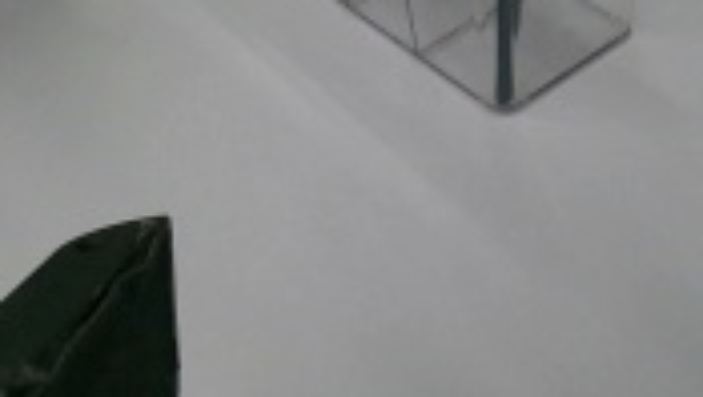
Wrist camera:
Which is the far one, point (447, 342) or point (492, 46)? Point (492, 46) is more distant.
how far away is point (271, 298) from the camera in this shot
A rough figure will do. About 236 mm.
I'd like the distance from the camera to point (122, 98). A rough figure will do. Approximately 308 mm.
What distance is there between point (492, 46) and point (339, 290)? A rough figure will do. I get 82 mm.
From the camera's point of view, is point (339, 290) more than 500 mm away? no
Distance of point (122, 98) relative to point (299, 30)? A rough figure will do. About 66 mm apart.
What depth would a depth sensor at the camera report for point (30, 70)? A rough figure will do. Approximately 331 mm.
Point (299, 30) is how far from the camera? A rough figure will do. Estimated at 316 mm.
